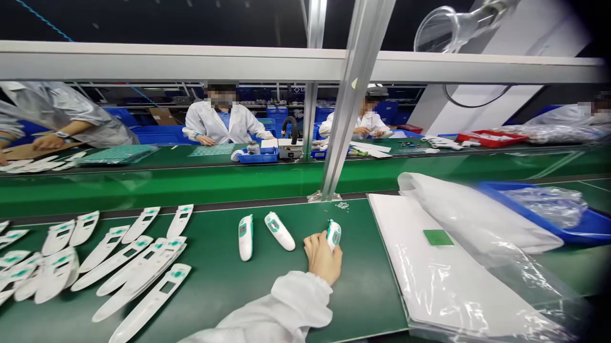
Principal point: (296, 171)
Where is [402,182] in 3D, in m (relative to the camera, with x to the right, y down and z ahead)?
(0.415, 0.057, 0.589)

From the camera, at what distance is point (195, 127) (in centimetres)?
114.6

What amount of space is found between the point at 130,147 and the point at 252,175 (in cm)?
76.4

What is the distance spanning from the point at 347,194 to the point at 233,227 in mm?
407

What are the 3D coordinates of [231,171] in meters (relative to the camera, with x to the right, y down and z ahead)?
(-0.440, 0.002, 1.007)

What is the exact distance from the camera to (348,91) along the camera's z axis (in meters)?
0.269

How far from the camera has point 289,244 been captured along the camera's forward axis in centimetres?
36.8

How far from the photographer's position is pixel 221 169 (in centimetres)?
100.6

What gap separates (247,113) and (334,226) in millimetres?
1217

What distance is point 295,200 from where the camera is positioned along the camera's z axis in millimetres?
561

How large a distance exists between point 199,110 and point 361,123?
1.219 meters

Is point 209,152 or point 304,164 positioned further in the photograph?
point 209,152

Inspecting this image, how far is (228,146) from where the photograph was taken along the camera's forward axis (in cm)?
106.1

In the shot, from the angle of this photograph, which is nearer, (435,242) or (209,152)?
(435,242)

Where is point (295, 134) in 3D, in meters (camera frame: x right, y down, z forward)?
(-0.006, -0.261, 0.785)

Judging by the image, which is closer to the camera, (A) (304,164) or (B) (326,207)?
(B) (326,207)

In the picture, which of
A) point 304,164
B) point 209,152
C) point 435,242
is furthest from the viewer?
point 209,152

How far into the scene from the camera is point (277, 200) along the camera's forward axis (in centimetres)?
58.2

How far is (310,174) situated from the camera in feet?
3.008

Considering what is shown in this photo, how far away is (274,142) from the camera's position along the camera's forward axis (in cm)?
96.6

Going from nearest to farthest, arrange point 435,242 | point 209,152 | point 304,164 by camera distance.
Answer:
point 435,242 < point 304,164 < point 209,152

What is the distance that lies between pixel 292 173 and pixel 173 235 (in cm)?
64.4

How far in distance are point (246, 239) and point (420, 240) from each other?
1.503 feet
